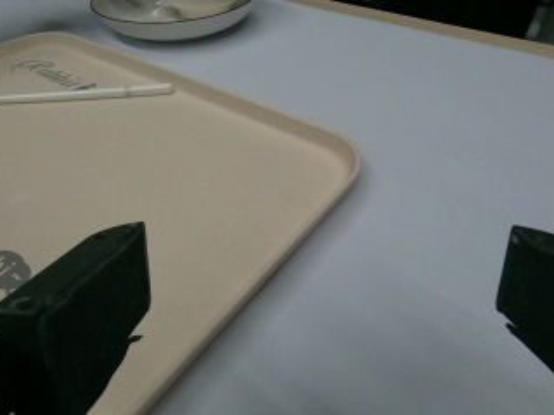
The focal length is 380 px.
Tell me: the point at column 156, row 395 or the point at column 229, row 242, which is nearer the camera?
the point at column 156, row 395

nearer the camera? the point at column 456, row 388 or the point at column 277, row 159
the point at column 456, row 388

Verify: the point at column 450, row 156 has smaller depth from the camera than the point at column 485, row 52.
yes

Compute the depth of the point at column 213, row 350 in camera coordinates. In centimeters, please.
16.2 centimeters

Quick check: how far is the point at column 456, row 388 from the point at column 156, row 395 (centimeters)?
11.6 centimeters

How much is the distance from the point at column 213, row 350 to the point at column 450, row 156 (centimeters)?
19.1 centimeters

